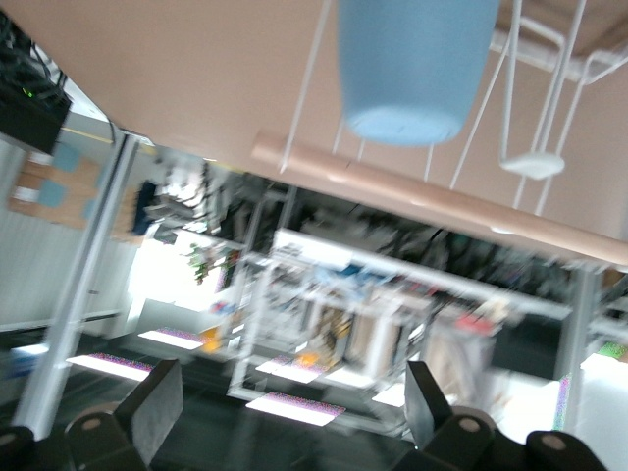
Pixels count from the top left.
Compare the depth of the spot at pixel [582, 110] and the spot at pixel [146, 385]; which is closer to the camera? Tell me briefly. The spot at pixel [146, 385] is nearer the lens.
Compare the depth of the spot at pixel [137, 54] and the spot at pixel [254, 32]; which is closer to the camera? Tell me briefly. The spot at pixel [254, 32] is nearer the lens.
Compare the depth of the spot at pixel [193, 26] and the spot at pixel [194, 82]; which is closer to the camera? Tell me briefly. The spot at pixel [193, 26] is nearer the lens.
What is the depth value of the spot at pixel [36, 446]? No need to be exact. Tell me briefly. Estimated at 10cm.
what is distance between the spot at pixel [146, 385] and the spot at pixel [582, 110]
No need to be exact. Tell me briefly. approx 44cm
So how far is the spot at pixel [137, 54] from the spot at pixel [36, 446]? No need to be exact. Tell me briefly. I'd say 52cm.
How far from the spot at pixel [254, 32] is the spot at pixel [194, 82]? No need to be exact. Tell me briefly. Best guess: 18cm.
